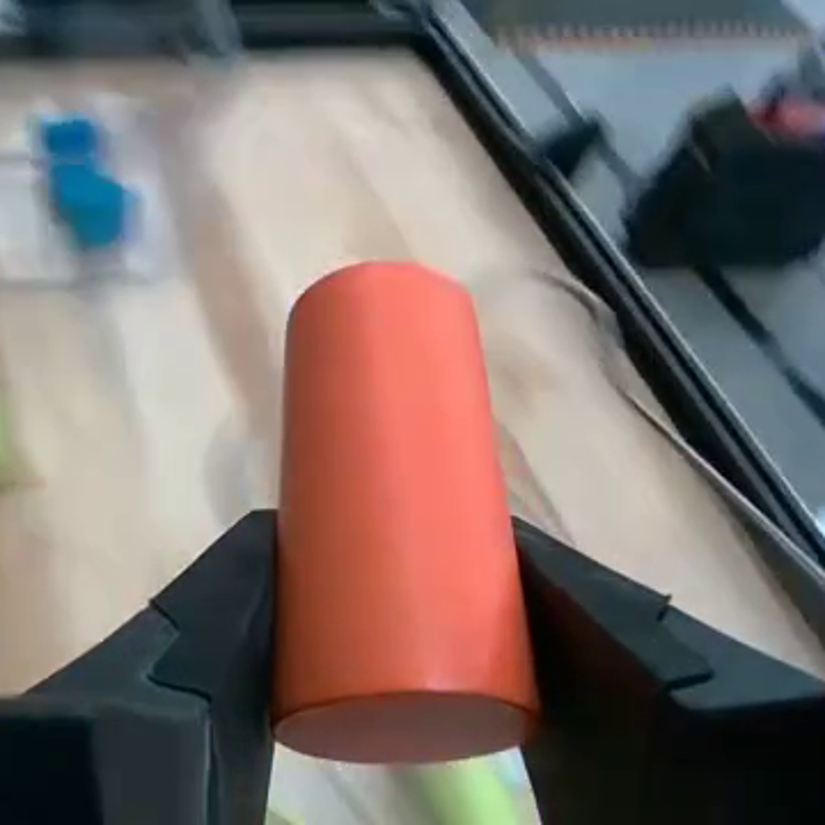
Q1. Camera-to-orange cylinder located at column 404, row 668 range?
A1. 7.3 cm

Q2. Tell me the width of the orange cylinder located at column 404, row 668 in the real world.
A2. 2.7 cm

Q3. Need to know how long the orange cylinder located at column 404, row 668 is before moving on.
A3. 6.5 cm

